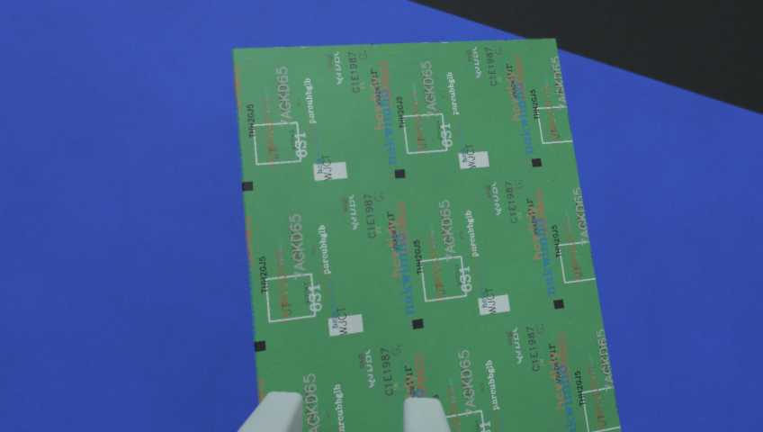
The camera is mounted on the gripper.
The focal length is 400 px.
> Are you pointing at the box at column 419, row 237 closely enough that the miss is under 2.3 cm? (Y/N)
N.
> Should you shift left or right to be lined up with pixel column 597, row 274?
Right.
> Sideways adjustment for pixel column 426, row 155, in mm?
23 mm right.
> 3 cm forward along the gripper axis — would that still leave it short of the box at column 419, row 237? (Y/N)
Y.
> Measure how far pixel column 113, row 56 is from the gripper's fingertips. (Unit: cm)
22.1 cm.
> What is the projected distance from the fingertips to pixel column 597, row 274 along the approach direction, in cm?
13.6 cm.
